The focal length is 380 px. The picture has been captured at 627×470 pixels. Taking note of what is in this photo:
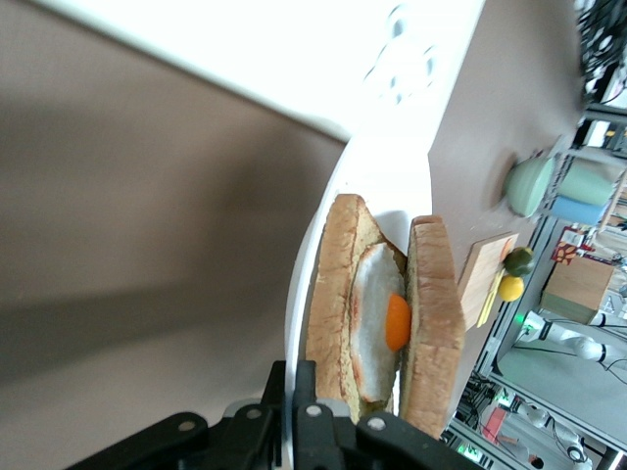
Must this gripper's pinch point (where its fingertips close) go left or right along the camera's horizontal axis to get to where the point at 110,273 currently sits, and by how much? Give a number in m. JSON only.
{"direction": "left", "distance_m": 0.095}

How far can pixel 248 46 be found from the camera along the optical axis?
20.6 centimetres

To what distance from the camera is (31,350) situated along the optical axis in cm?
17.7

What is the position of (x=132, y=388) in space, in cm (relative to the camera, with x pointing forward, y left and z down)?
(23.0, 11.2, 9.1)

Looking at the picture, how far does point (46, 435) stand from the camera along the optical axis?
19.8 centimetres

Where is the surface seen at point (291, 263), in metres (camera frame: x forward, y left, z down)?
(0.302, 0.020, 0.020)

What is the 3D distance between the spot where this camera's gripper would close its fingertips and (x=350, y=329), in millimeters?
35

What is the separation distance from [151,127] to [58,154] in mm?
43

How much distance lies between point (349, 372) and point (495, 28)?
1.536ft

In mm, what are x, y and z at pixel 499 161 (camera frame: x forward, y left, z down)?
(669, -324, -139)

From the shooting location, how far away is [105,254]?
0.617 ft

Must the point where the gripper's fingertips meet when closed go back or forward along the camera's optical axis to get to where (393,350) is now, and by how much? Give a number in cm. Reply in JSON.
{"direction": "forward", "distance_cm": 2.1}

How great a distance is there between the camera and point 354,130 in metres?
0.301

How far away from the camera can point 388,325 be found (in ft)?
0.611

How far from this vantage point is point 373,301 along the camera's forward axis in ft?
0.611

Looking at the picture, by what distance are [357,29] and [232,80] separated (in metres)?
0.107

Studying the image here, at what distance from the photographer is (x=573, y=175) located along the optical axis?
963 millimetres

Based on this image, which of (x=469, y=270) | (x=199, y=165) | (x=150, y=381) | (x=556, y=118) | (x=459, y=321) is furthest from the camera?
(x=556, y=118)

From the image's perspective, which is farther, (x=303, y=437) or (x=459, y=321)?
(x=459, y=321)

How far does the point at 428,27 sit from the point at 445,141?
0.531ft

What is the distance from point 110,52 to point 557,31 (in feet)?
2.512

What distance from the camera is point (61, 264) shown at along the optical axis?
0.174 metres

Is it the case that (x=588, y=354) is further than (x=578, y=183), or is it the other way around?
(x=588, y=354)

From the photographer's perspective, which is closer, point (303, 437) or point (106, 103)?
point (303, 437)

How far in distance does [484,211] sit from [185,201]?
2.103 ft

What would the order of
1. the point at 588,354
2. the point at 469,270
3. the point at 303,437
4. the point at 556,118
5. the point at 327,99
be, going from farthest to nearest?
the point at 588,354 → the point at 556,118 → the point at 469,270 → the point at 327,99 → the point at 303,437

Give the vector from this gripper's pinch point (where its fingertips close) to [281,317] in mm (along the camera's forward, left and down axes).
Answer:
(153, 19, 3)
